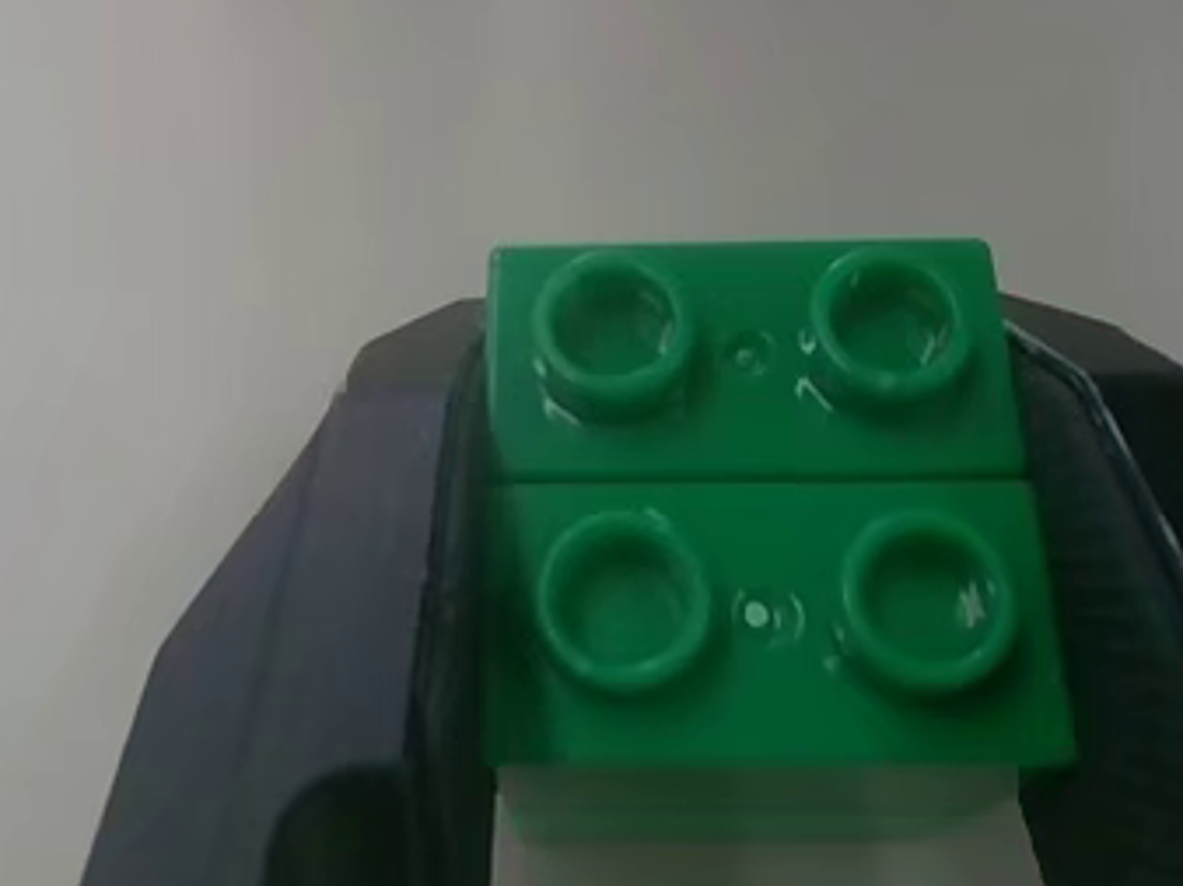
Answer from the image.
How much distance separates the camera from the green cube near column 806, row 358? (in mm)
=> 83 mm
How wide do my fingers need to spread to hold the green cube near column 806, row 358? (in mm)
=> 15 mm
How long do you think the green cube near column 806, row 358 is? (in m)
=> 0.031 m
